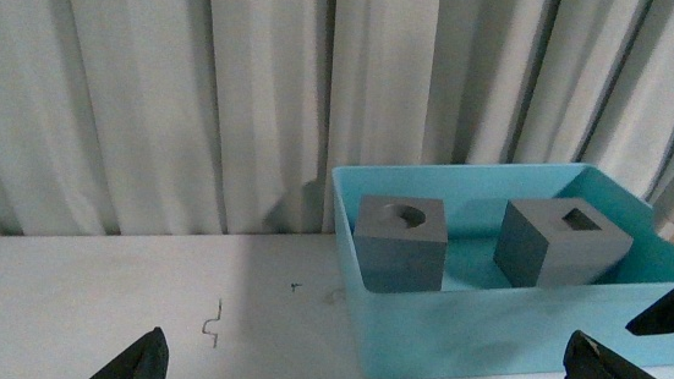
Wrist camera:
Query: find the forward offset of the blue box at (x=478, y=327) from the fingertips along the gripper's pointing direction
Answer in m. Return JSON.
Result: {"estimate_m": 0.222}
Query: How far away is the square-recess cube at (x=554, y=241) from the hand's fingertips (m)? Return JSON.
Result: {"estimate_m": 0.427}
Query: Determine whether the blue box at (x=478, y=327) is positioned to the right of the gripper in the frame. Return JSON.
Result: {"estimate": true}
